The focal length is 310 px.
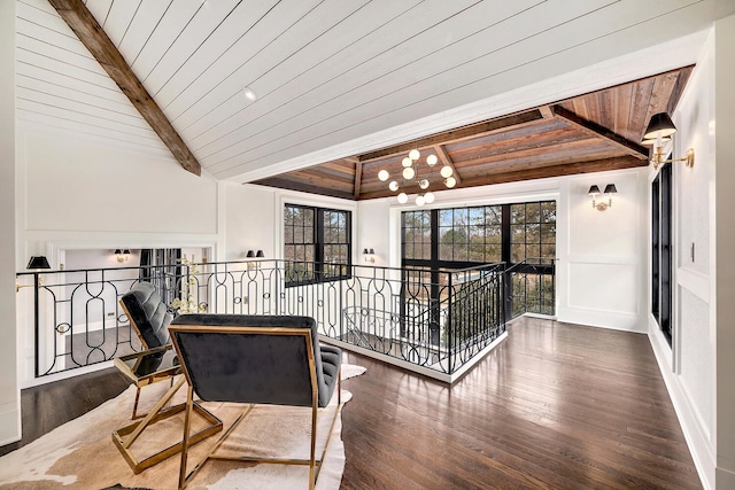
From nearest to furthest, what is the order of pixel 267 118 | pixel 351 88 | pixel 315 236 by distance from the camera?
pixel 351 88 → pixel 267 118 → pixel 315 236

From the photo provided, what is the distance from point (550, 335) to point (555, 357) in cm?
89

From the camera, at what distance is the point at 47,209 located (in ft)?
11.2

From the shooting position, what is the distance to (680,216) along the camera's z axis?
2.35 m

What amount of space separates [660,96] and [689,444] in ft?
9.17

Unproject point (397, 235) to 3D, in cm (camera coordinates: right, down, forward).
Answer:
(72, -22, 718)

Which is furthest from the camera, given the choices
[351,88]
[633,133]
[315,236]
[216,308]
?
[315,236]

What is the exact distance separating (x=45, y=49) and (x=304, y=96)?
7.81ft

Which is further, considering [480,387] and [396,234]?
[396,234]

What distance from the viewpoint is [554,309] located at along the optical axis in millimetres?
5195

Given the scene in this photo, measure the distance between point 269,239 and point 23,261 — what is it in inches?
121

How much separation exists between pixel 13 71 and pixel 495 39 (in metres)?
3.12

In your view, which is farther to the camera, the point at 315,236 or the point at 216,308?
the point at 315,236

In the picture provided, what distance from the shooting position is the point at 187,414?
1.65 meters

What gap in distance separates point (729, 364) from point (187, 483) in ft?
9.21

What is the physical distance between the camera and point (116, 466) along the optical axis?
1770 mm

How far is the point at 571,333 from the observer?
4309 mm

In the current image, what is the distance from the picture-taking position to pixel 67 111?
10.8 ft

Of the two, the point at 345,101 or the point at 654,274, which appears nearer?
the point at 345,101

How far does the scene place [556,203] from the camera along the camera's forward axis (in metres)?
5.15

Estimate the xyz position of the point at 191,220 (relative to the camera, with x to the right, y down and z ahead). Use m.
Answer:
(-2.67, -0.37, 4.62)

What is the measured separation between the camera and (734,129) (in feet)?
4.77

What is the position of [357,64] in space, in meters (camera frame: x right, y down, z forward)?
(-0.07, -1.29, 2.18)
